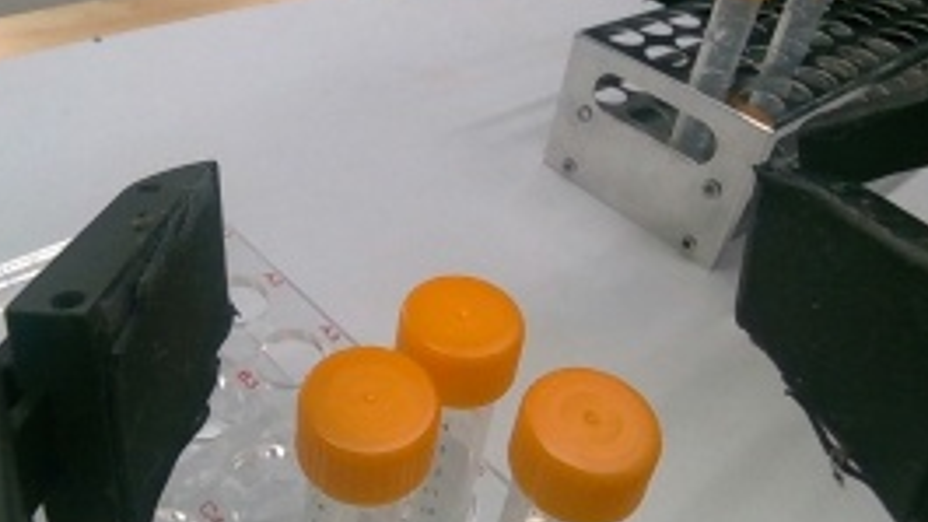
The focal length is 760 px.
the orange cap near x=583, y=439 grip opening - 0.02m
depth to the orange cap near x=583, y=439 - 0.11m
